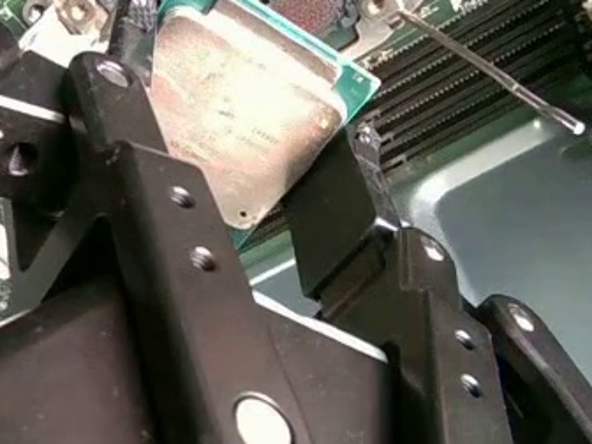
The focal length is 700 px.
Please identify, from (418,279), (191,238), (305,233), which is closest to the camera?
(191,238)

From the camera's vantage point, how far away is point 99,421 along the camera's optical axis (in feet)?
0.21

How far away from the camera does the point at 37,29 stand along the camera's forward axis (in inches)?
7.27

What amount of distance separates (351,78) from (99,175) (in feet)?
0.24

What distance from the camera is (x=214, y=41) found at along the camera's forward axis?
138 mm

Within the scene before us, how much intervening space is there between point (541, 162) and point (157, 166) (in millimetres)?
171

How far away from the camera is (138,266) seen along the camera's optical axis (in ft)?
0.26

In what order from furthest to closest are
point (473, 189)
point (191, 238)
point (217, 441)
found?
point (473, 189) → point (191, 238) → point (217, 441)

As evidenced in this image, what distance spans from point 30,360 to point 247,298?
0.03 meters

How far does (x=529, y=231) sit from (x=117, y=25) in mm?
140

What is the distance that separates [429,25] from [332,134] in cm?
6.0

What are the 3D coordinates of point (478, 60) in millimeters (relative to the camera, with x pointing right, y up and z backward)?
(43, 39, -178)

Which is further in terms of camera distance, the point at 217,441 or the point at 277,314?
the point at 277,314

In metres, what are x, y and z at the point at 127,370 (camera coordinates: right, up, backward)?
(-0.018, -0.016, -0.072)

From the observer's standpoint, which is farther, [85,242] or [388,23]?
[388,23]

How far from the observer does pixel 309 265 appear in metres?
0.15

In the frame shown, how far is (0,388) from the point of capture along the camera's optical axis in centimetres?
6.1

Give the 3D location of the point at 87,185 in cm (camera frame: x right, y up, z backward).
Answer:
(-3.0, 0.5, -9.8)

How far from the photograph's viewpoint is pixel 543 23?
21.9 centimetres

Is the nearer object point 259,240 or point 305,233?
point 305,233

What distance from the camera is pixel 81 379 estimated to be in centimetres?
6.7

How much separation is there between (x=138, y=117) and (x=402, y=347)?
0.05 m

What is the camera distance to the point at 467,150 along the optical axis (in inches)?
9.74
